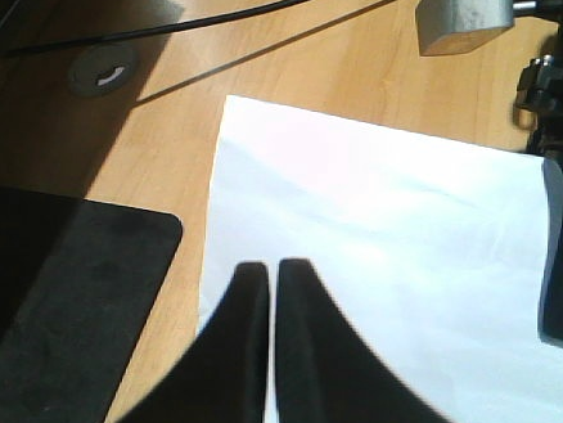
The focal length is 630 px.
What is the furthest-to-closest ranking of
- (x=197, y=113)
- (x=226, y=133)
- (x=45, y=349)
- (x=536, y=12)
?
(x=197, y=113)
(x=45, y=349)
(x=226, y=133)
(x=536, y=12)

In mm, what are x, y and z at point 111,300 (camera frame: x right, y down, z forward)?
(-106, 55, 405)

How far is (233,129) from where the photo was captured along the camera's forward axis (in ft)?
0.936

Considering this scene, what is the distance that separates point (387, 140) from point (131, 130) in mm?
261

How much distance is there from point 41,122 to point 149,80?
94 mm

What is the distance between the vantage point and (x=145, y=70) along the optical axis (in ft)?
1.685

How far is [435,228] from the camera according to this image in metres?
0.275

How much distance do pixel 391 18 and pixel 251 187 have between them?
26.1 cm

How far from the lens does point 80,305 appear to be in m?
0.408

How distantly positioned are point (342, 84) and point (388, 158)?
0.620ft

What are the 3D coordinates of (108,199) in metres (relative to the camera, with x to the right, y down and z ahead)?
(-0.123, -0.008, 0.453)

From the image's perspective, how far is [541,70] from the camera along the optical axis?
0.852ft

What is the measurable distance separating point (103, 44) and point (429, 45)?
0.370m

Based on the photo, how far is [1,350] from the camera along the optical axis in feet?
1.321

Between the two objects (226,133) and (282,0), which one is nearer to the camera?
(226,133)

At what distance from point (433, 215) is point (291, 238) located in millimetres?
63

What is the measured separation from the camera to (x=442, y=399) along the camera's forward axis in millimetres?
288

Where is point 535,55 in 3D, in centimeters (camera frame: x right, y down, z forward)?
(17.5, -10.7, 44.0)

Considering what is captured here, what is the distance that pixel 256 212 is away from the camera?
29.1 centimetres

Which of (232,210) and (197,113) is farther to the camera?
(197,113)

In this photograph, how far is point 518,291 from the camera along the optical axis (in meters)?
0.269

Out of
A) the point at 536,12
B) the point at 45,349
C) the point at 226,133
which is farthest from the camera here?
the point at 45,349

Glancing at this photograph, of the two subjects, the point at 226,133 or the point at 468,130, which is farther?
the point at 468,130
